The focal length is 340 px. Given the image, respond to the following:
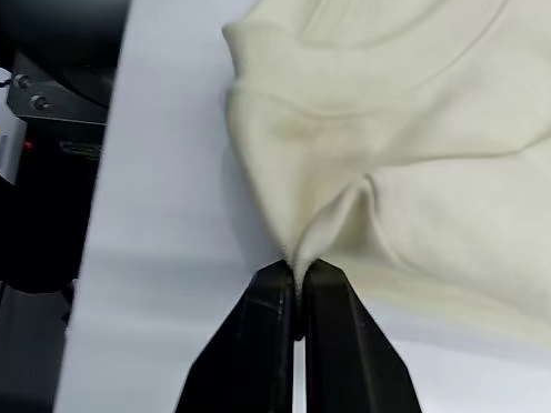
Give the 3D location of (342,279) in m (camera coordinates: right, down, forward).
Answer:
(0.016, 0.017, 0.078)

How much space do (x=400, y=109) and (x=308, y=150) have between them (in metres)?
0.045

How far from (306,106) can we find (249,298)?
3.05 inches

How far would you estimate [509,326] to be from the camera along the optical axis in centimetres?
13.1

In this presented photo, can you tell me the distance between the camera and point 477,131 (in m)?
0.134

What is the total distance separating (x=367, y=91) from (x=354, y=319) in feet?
0.319

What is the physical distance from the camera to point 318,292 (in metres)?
0.073

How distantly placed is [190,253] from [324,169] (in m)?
0.064

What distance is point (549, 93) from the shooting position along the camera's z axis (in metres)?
0.147

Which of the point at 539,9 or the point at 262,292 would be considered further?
the point at 539,9

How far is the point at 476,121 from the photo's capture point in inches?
5.31

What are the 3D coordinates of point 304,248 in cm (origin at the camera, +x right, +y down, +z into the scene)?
(0.7, 1.0, 8.2)

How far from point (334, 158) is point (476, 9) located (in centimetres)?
10.3

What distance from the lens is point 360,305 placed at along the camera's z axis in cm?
7.0

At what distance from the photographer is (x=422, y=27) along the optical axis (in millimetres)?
146

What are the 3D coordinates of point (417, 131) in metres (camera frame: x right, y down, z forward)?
(0.054, -0.028, 0.128)

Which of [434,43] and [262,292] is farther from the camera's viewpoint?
[434,43]

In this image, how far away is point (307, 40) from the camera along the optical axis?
13.8 centimetres

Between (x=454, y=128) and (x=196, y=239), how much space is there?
0.111 metres

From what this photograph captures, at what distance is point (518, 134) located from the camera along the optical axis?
13.9 centimetres
